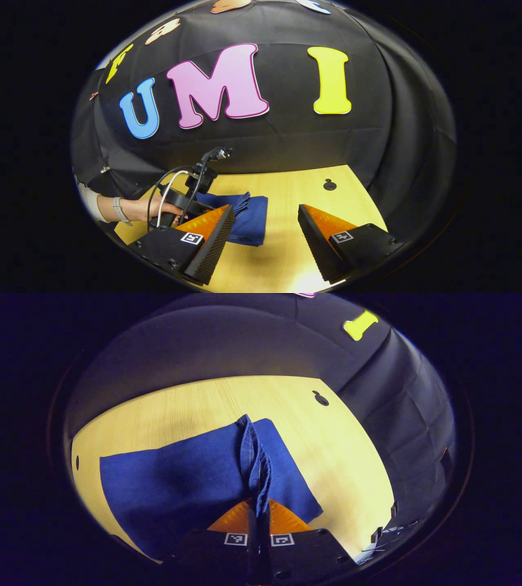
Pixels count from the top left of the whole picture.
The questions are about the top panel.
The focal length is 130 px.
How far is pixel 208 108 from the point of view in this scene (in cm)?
43.2

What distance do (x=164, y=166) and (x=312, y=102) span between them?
952 millimetres

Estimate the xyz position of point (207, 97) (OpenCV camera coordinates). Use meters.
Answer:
(-0.197, -0.214, 0.407)

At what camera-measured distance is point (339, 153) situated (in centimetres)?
49.5

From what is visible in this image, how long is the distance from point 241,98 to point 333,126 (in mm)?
349

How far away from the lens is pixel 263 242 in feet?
0.92

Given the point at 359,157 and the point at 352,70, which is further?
the point at 359,157

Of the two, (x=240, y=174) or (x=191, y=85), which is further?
(x=240, y=174)

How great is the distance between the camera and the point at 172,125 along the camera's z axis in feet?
1.56

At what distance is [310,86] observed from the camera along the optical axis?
1.162 feet

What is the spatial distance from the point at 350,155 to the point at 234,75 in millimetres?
602

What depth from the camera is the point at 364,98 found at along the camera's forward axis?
331 mm

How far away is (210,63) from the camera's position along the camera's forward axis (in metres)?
0.34

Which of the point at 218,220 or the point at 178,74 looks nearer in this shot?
the point at 218,220

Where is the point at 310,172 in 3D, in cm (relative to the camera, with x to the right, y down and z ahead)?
(22.1, 12.0, 55.9)

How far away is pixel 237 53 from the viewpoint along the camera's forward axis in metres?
0.31

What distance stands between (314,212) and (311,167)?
18.97 inches

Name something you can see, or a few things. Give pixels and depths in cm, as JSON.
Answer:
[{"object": "jeans", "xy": [248, 219], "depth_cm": 35.3}]
